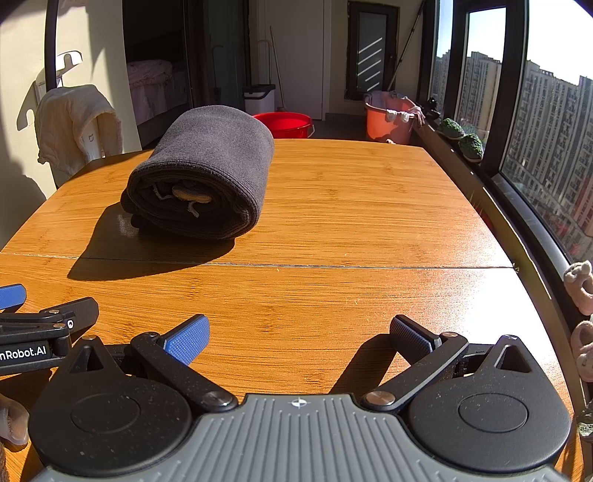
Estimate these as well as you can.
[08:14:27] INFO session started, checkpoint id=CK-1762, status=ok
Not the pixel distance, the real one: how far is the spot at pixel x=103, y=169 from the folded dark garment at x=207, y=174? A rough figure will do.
13 inches.
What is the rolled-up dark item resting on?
A wooden table
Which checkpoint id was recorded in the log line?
CK-1762
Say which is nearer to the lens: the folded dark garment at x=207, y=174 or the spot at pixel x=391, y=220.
The folded dark garment at x=207, y=174.
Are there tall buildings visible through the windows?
Yes, tall buildings can be seen outside the windows.
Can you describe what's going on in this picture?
A black gripper reaches over a sunlit wooden table where a dark grey piece of fabric sits rolled up. Behind the table are a red basin and a reddish bucket with cloth in it, and a light-coloured cloth hangs on the left. Windows along the right side look out on high-rise buildings, with some footwear lined up on the ledge.
